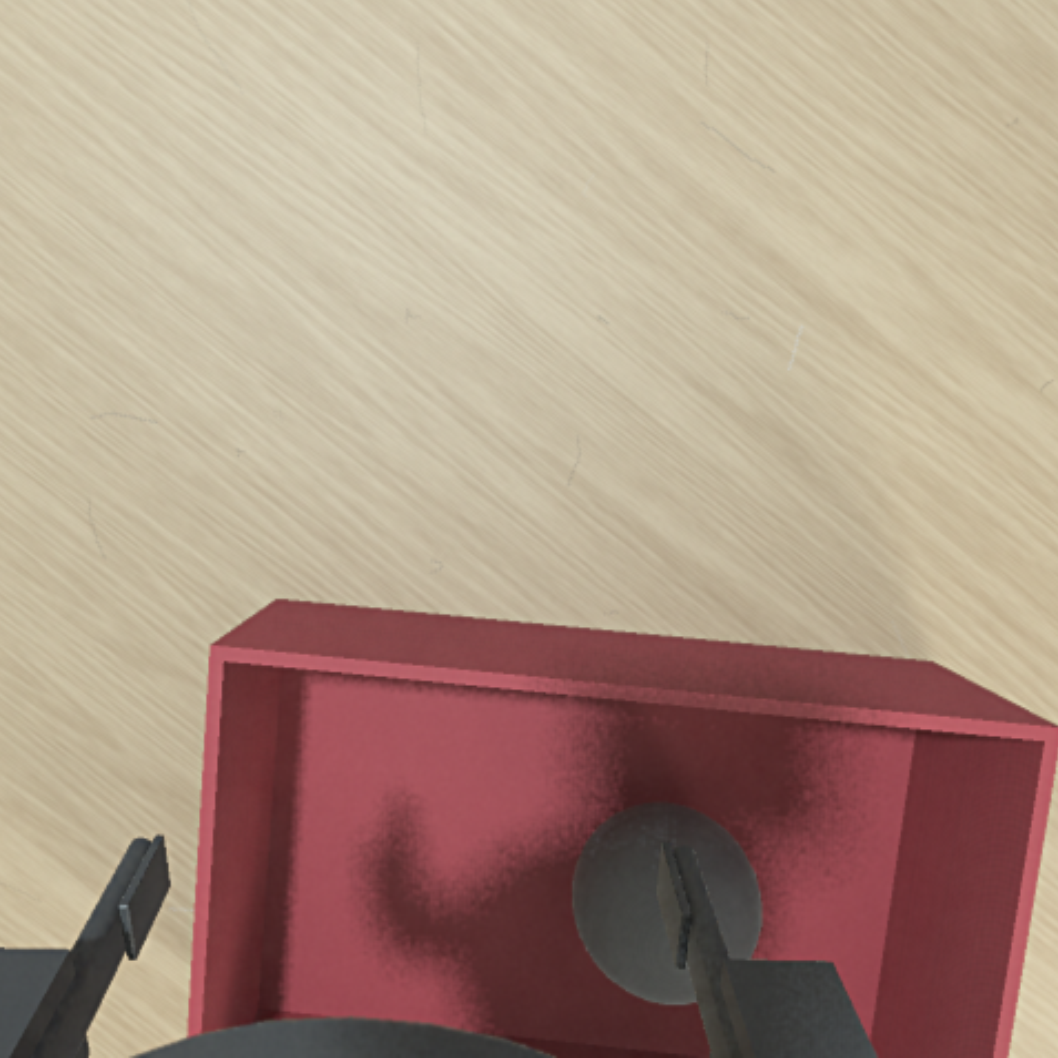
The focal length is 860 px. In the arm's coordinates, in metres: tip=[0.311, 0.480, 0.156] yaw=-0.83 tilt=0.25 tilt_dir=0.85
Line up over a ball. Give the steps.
Ball: pixel (631, 901)
Where the gripper would land: (460, 644)
Gap right in the picture: about 0.051 m
Gap up in the picture: about -0.060 m
Picture right, in the arm's axes = (cos(yaw), sin(yaw)) = (cos(-0.83), sin(-0.83)) = (0.675, -0.738)
Picture up, in the arm's axes = (-sin(yaw), cos(yaw)) = (0.738, 0.675)
Move = gap right * picture right + gap up * picture up = 0.051 * (0.675, -0.738) + (-0.060) * (0.738, 0.675) = (-0.010, -0.078) m
Target = tip + move = (0.311, 0.480) + (-0.010, -0.078) = (0.301, 0.402) m
Length of the move = sqrt((-0.010)^2 + (-0.078)^2) = 0.079 m
Lined up already (within 0.02 m)? 0.079 >= 0.02, so no
